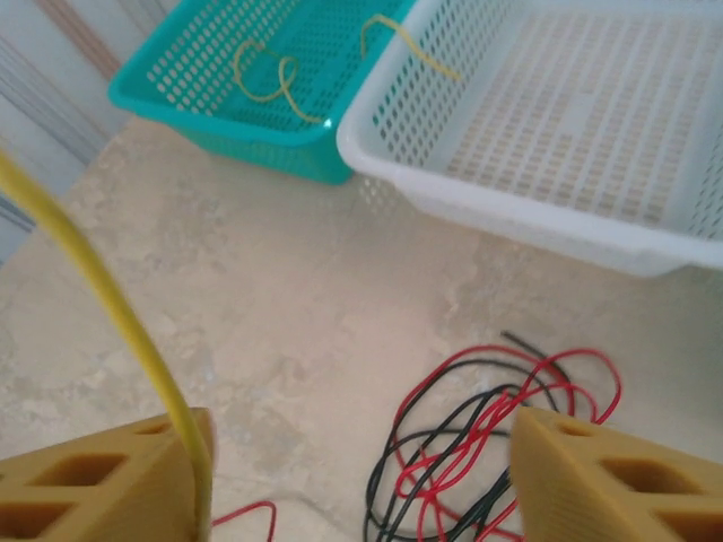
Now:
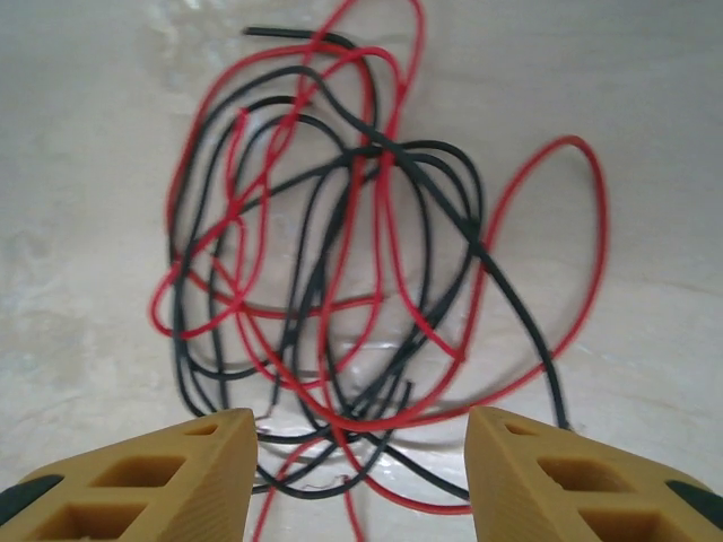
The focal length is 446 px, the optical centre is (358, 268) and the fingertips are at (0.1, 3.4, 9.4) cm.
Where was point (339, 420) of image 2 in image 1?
out of view
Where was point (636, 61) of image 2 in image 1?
out of view
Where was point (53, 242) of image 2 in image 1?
[312, 375]
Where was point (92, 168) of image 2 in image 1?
[363, 348]
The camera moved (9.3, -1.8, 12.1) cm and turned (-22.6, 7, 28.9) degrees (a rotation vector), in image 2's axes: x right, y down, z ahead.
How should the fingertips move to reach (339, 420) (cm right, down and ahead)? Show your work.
Match in image 1: out of view, so can't triangulate
Depth ≈ 17.6 cm
Right of the camera = (x - centre x) · depth / focal length = (339 - 358) · 17.6 / 446 = -0.7 cm
Down from the camera = (y - centre y) · depth / focal length = (420 - 268) · 17.6 / 446 = 6.0 cm
From the fingertips = (right, down, depth) - fingertips = (-0.7, 6.0, 17.6) - (0.1, 3.4, 9.4) = (-0.8, 2.6, 8.2) cm
Between the fingers? no
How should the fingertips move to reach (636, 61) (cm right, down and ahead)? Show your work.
Match in image 1: out of view, so can't triangulate
Depth ≈ 15.9 cm
Right of the camera = (x - centre x) · depth / focal length = (636 - 358) · 15.9 / 446 = 9.9 cm
Down from the camera = (y - centre y) · depth / focal length = (61 - 268) · 15.9 / 446 = -7.4 cm
From the fingertips = (right, down, depth) - fingertips = (9.9, -7.4, 15.9) - (0.1, 3.4, 9.4) = (9.8, -10.8, 6.5) cm
Between the fingers? no
